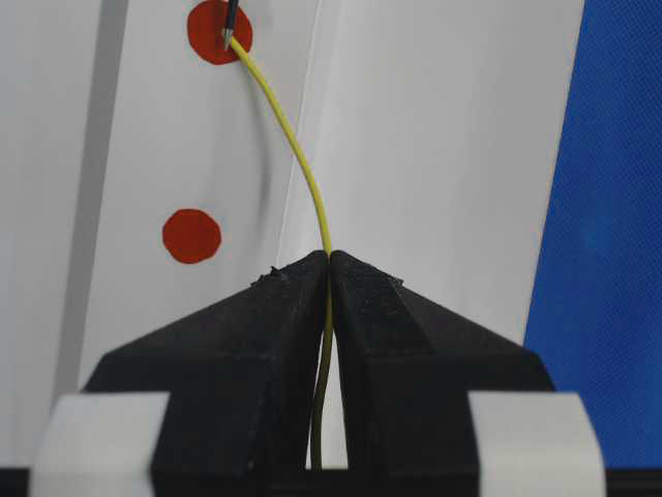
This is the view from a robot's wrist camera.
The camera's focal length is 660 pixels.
Range to the spot at pixel <173, 364> in centimeters?
=> About 7.4 cm.
Depth of the spot at pixel <196, 98> from the viewer in centimeters?
=> About 18.7 cm.
Find the distance between the spot at pixel <497, 276> and the camera. Measure in centimeters.
=> About 21.7 cm.
